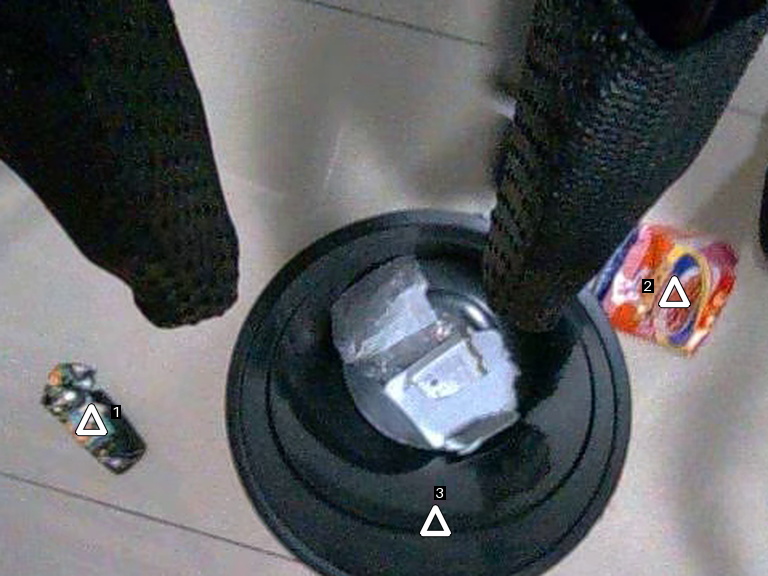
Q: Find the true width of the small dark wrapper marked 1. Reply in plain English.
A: Around 0.053 m, I'd say.
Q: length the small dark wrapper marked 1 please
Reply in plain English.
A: around 0.127 m
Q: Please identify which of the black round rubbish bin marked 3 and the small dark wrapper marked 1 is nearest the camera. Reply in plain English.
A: Should be the black round rubbish bin.
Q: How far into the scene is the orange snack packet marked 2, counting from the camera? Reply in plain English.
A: Roughly 0.594 m from the viewpoint.
